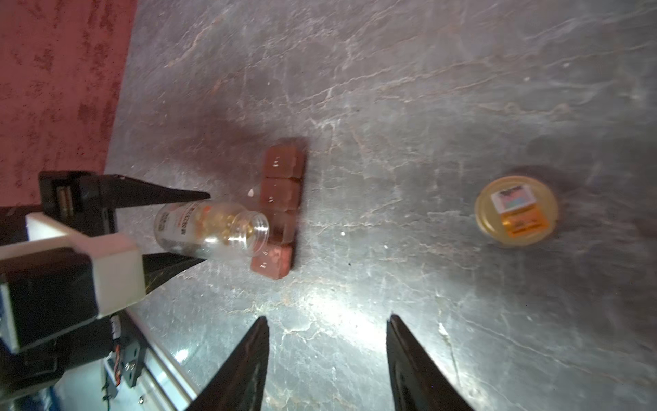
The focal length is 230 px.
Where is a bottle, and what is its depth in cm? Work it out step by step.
Location: (213, 230)
Opposite edges: (154, 224), (268, 235)
Size in pixels = √((268 − 154)² + (235 − 224)²) = 115 px
Physical size ≈ 9.9 cm
Depth = focal length × physical size / size in pixels = 230 × 9.9 / 115 = 19.8 cm
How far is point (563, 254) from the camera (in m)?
0.130
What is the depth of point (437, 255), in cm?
16.2
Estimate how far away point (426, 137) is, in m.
0.173
